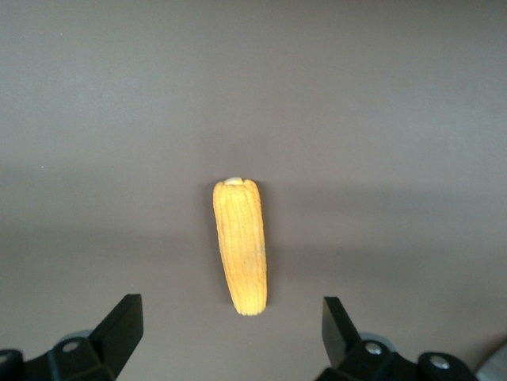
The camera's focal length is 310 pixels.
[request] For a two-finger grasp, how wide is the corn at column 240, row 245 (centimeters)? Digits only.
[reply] 4.8
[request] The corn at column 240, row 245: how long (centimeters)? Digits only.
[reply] 15.6
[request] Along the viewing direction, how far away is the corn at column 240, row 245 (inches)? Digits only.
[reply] 12.6
